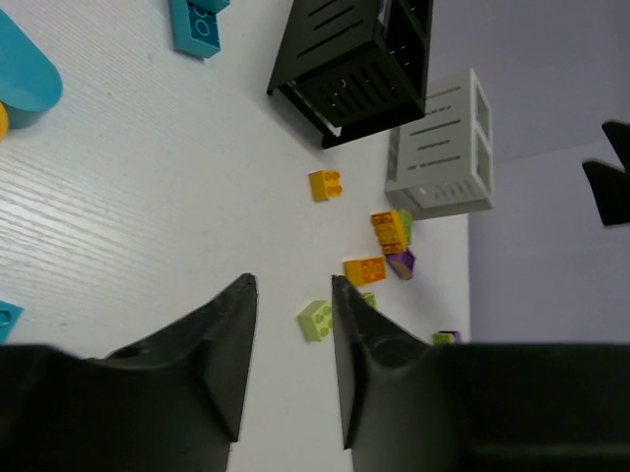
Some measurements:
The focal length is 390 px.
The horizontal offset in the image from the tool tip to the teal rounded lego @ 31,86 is 14.7 centimetres to the left.
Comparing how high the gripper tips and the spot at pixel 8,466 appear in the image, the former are higher.
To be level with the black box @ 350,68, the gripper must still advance 27.5 centimetres.
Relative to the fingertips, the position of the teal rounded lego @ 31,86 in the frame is higher.
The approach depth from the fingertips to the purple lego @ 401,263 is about 25.1 centimetres.
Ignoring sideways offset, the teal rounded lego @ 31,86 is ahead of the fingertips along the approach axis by 11.5 centimetres.
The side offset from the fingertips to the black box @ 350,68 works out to 4.4 centimetres to the right.
